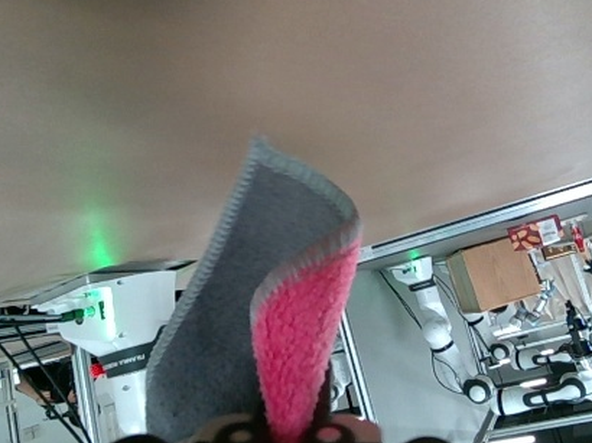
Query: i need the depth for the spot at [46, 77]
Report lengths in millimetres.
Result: 268 mm.
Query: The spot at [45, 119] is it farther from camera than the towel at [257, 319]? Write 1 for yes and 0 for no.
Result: 1
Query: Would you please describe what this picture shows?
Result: A gray and pink cloth is held up in front of a plain, light brownish surface, with white robot arms, cables, metal framing and a brown box in the background.
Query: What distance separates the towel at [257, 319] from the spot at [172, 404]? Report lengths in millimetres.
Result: 50 mm.
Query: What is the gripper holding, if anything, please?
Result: A gray and pink cloth
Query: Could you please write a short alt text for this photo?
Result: A robot gripper holds up a folded cloth in a workspace with white robot arms.
